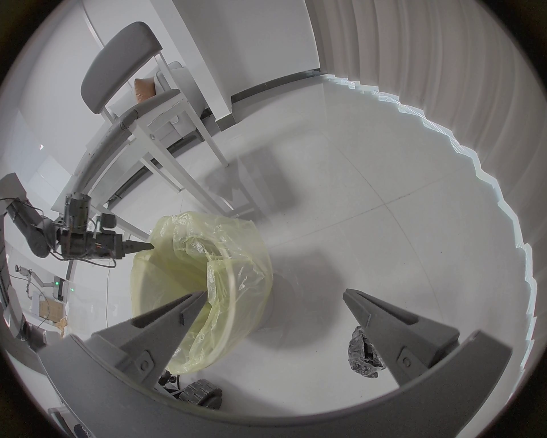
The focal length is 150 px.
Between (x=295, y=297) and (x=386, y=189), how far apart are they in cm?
44.5

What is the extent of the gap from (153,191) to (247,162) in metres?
0.81

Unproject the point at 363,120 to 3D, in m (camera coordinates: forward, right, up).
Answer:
(0.633, 0.489, 0.537)

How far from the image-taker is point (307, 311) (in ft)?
1.07

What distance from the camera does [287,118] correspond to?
2.718 ft

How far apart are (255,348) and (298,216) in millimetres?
396

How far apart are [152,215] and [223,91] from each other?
111.9cm

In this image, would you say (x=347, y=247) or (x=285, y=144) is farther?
(x=285, y=144)

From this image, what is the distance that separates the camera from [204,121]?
1.36m

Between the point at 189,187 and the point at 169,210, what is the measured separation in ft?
1.66

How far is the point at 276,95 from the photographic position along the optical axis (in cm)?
116.5

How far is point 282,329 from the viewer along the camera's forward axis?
31.9cm

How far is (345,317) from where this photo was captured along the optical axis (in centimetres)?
29.3

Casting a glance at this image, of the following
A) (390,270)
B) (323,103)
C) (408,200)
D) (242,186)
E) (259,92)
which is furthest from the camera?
(259,92)

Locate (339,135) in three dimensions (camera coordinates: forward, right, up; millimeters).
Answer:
(613, 317, 404)

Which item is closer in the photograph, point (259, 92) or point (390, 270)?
point (390, 270)

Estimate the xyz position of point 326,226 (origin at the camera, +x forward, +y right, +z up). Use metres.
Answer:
(0.421, 0.157, -0.020)

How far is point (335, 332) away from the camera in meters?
0.28

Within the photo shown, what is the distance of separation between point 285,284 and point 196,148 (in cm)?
116.6

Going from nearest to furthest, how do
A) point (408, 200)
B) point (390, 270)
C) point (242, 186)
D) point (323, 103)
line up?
point (390, 270) → point (408, 200) → point (242, 186) → point (323, 103)

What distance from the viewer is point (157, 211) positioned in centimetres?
76.1

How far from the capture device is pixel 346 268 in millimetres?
349

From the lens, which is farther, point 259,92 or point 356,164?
point 259,92
